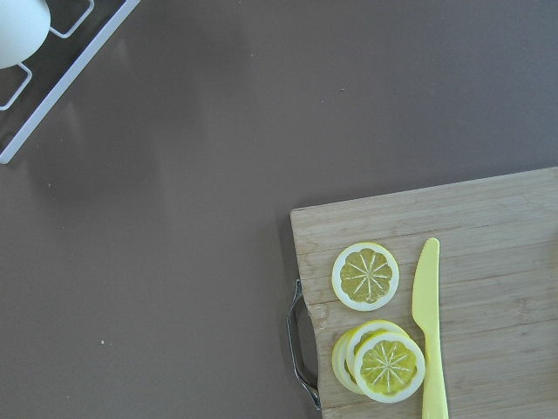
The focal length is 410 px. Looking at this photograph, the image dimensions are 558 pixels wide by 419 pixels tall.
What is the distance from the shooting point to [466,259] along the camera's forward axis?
0.350m

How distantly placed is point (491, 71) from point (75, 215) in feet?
1.334

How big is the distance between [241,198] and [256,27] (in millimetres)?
161

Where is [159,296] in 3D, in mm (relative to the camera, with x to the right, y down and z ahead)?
(-109, 77, 369)

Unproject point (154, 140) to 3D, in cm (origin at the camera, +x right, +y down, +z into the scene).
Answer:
(-11.6, -6.7, 37.6)

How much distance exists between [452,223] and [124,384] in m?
0.326

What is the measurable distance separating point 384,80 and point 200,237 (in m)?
0.224

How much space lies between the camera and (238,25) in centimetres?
37.9

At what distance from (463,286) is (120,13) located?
397 millimetres

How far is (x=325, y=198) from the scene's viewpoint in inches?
14.62

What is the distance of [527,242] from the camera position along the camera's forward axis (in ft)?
1.150

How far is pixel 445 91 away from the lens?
0.374 meters

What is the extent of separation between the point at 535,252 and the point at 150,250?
340 millimetres

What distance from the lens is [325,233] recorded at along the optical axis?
13.92 inches

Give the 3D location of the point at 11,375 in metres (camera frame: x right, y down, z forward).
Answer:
(-0.244, 0.149, 0.368)

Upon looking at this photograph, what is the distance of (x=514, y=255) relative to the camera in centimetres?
35.0

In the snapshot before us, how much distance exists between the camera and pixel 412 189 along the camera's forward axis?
0.370 m

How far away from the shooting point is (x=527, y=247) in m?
0.350
